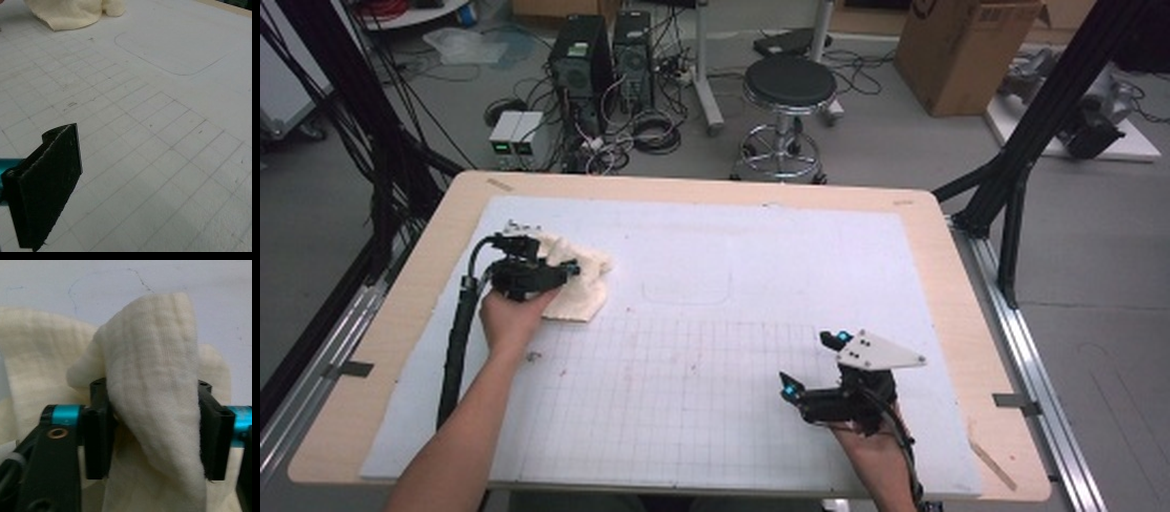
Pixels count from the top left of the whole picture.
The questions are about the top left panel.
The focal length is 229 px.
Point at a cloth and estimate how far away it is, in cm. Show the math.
Pixel: (70, 13)
Endpoints: (35, 15), (121, 15)
Apparent span = 121 − 35 = 86 px
Physical span ≈ 13.4 cm
Distance = focal length × physical span / apparent span = 229 × 13.4 / 86 = 35.7 cm
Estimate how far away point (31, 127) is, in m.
0.203
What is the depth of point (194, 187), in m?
0.163
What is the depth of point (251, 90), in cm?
24.4
